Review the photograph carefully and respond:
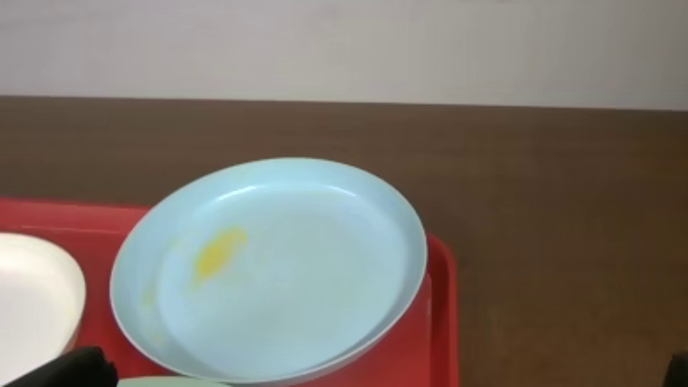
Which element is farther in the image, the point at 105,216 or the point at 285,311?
the point at 105,216

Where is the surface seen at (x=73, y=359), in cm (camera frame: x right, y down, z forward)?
(-4.0, 2.5, 9.0)

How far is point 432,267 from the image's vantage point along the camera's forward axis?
36.6 centimetres

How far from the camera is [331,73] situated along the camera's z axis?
626 millimetres

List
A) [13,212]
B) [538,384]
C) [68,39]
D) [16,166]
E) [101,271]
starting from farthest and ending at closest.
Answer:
[68,39]
[16,166]
[13,212]
[101,271]
[538,384]

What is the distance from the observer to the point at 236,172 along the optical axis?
433mm

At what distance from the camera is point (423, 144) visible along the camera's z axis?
536mm

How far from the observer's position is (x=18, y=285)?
36.6 cm

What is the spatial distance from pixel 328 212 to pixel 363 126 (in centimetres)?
17.9

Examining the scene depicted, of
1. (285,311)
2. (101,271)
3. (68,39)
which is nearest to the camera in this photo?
(285,311)

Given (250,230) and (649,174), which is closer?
(250,230)

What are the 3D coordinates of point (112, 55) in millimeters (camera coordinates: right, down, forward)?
(-253, -152, 640)

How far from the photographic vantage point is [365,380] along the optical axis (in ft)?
0.991

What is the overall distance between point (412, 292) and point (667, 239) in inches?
8.04

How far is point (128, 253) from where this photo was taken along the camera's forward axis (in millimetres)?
368

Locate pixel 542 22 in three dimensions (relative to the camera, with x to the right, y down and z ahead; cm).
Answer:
(20.6, -17.8, 57.5)

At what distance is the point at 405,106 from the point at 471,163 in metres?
0.137

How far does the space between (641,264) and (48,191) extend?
450 millimetres

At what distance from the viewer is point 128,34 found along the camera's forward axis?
625 millimetres

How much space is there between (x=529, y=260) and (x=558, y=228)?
0.048 metres

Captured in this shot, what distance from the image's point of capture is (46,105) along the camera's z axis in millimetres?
618

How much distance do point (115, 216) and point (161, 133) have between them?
152 mm

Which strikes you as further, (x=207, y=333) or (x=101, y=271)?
(x=101, y=271)
